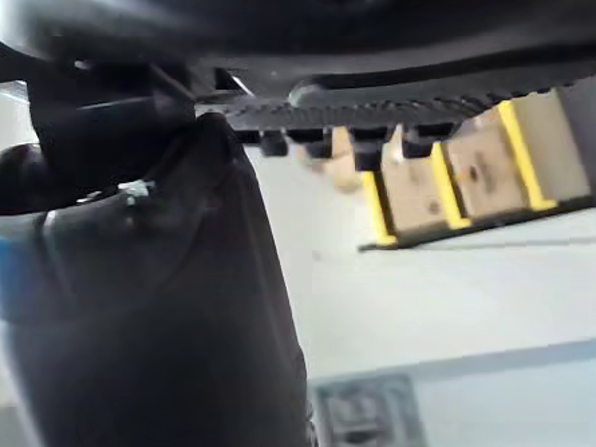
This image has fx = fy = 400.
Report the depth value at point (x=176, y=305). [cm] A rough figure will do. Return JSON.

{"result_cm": 7}

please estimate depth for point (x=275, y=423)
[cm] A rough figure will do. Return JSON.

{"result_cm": 9}

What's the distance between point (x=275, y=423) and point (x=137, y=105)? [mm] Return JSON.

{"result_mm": 68}

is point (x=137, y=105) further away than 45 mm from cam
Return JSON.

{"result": true}

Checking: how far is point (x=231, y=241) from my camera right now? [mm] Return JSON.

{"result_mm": 71}

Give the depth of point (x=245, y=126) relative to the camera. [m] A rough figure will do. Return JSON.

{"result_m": 0.09}

